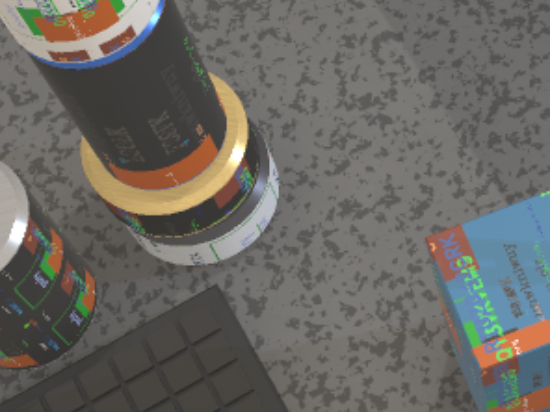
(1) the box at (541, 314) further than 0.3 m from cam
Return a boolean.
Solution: true
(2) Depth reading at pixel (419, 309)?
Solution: 0.716 m or so.
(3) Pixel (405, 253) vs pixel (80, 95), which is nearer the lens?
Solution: It looks like pixel (80, 95) is nearer.
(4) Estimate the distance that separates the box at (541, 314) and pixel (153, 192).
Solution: approx 0.220 m
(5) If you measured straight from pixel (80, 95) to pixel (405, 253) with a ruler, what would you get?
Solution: About 0.205 m apart.
